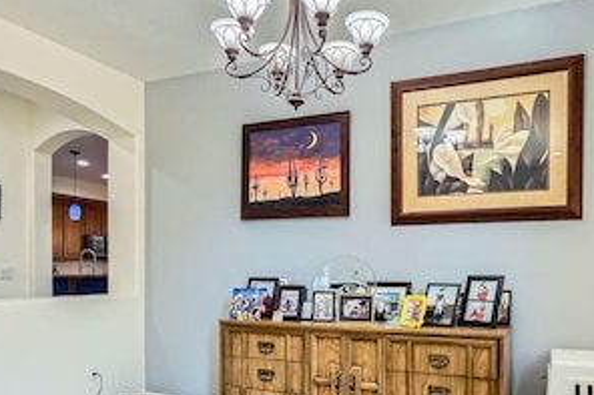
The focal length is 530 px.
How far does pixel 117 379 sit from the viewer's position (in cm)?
431

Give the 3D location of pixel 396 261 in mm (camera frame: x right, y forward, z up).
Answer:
(697, 3605, -460)

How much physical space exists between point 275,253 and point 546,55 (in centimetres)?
225

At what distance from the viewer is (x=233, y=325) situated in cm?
360

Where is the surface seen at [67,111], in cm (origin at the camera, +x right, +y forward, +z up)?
(-178, 440, 63)

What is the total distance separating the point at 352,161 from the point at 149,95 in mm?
2022

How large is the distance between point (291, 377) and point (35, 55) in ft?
9.29

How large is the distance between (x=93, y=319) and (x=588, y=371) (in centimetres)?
352

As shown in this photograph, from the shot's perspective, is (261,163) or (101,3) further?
(261,163)

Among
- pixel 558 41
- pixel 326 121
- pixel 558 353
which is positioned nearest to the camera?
pixel 558 353

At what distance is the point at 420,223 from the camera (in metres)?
3.54

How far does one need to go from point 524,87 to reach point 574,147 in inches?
19.3

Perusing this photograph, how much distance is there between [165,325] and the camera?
14.8ft

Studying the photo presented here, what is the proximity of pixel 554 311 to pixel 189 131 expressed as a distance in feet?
10.3

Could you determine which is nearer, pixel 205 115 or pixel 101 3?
pixel 101 3

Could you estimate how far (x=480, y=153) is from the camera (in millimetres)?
3410

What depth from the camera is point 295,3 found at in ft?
9.82

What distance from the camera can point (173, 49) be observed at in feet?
13.7

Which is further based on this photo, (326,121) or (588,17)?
(326,121)

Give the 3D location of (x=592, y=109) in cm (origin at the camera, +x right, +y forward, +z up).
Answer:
(177, 317, 51)

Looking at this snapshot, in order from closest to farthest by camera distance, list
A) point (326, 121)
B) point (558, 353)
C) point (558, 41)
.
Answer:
point (558, 353), point (558, 41), point (326, 121)

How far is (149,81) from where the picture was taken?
4835 mm

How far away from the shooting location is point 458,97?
3525 mm
